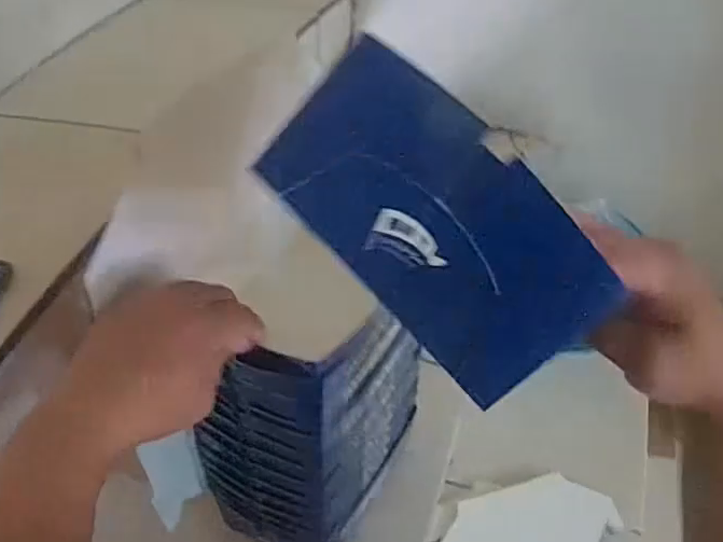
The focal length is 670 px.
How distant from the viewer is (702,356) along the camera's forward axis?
0.27 m

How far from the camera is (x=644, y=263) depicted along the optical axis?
0.27 metres

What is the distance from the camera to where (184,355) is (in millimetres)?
319

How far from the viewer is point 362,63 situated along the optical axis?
198 millimetres

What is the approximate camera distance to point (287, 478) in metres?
0.45

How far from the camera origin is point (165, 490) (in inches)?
18.77

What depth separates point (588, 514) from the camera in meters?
0.82

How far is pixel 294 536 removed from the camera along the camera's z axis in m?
0.50

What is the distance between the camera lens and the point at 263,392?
409 mm
